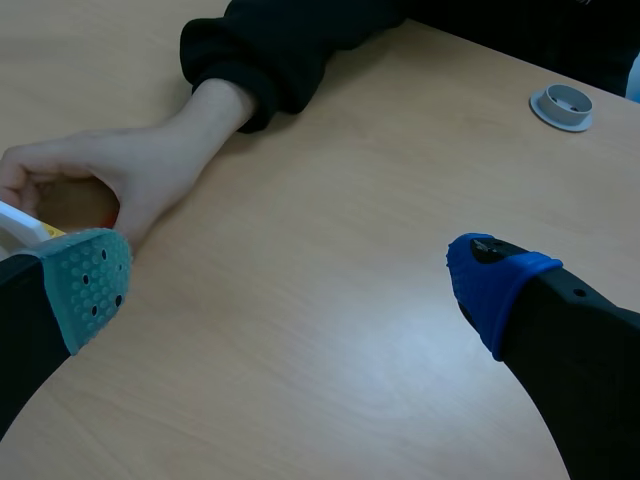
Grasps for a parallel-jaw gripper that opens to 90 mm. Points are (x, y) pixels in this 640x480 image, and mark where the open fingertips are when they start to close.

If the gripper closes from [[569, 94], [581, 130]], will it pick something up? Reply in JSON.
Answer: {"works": true}

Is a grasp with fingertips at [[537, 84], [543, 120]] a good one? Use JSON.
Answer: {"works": false, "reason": "slips"}

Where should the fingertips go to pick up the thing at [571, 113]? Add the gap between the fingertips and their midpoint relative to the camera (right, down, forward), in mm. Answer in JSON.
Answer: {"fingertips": [[532, 92], [591, 124]], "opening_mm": 81, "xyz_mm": [299, -165, 492]}

